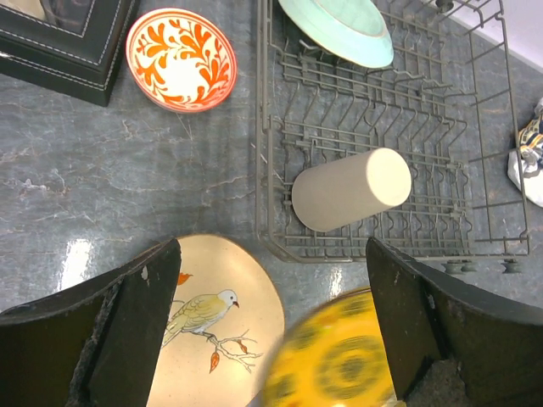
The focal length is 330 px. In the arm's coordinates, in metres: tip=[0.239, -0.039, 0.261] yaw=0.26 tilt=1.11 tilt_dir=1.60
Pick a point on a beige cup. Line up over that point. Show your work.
Beige cup: pixel (344, 191)
Spot straight below the gripper: (186, 258)
Gap right in the picture ≈ 0.143 m
Gap up in the picture ≈ 0.067 m
Picture right, in the arm's axes = (cos(yaw), sin(yaw)) = (cos(0.26), sin(0.26)) = (0.966, 0.257)
Picture up, in the arm's axes = (-sin(yaw), cos(yaw)) = (-0.257, 0.966)
Move = gap right × picture right + gap up × picture up = 0.143 × (0.966, 0.257) + 0.067 × (-0.257, 0.966) = (0.121, 0.101) m
Target = tip + move = (0.239, -0.039) + (0.121, 0.101) = (0.360, 0.062) m
Length of the move = √(0.121² + 0.101²) = 0.158 m
Already lined up (within 0.02 m)? 0.158 ≥ 0.02, so no
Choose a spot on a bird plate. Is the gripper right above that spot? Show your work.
Bird plate: pixel (225, 328)
Spot straight below the gripper: (186, 258)
Gap right in the picture ≈ 0.047 m
Gap up in the picture ≈ -0.078 m
Picture right, in the arm's axes = (cos(yaw), sin(yaw)) = (cos(0.26), sin(0.26)) = (0.966, 0.257)
Picture up, in the arm's axes = (-sin(yaw), cos(yaw)) = (-0.257, 0.966)
Move = gap right × picture right + gap up × picture up = 0.047 × (0.966, 0.257) + (-0.078) × (-0.257, 0.966) = (0.065, -0.063) m
Target = tip + move = (0.239, -0.039) + (0.065, -0.063) = (0.304, -0.102) m
Length of the move = √(0.065² + (-0.063)²) = 0.091 m
Lined up (within 0.02 m)? 0.091 ≥ 0.02, so no
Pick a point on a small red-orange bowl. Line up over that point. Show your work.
Small red-orange bowl: pixel (180, 57)
Spot straight below the gripper: (186, 258)
Gap right in the picture ≈ -0.020 m
Gap up in the picture ≈ 0.234 m
Picture right, in the arm's axes = (cos(yaw), sin(yaw)) = (cos(0.26), sin(0.26)) = (0.966, 0.257)
Picture up, in the arm's axes = (-sin(yaw), cos(yaw)) = (-0.257, 0.966)
Move = gap right × picture right + gap up × picture up = -0.020 × (0.966, 0.257) + 0.234 × (-0.257, 0.966) = (-0.079, 0.221) m
Target = tip + move = (0.239, -0.039) + (-0.079, 0.221) = (0.160, 0.182) m
Length of the move = √((-0.079)² + 0.221²) = 0.235 m
Already lined up (within 0.02 m)? 0.235 ≥ 0.02, so no
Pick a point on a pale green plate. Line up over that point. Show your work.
Pale green plate: pixel (348, 27)
Spot straight below the gripper: (186, 258)
Gap right in the picture ≈ 0.174 m
Gap up in the picture ≈ 0.286 m
Picture right, in the arm's axes = (cos(yaw), sin(yaw)) = (cos(0.26), sin(0.26)) = (0.966, 0.257)
Picture up, in the arm's axes = (-sin(yaw), cos(yaw)) = (-0.257, 0.966)
Move = gap right × picture right + gap up × picture up = 0.174 × (0.966, 0.257) + 0.286 × (-0.257, 0.966) = (0.095, 0.321) m
Target = tip + move = (0.239, -0.039) + (0.095, 0.321) = (0.334, 0.282) m
Length of the move = √(0.095² + 0.321²) = 0.335 m
Already lined up (within 0.02 m)? 0.335 ≥ 0.02, so no
